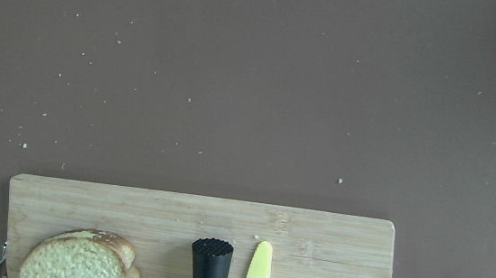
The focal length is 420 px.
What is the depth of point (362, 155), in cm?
33.9
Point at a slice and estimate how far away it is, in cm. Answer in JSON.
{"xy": [81, 271], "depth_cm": 35.8}
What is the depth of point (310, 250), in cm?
33.7
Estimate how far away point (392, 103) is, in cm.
33.3
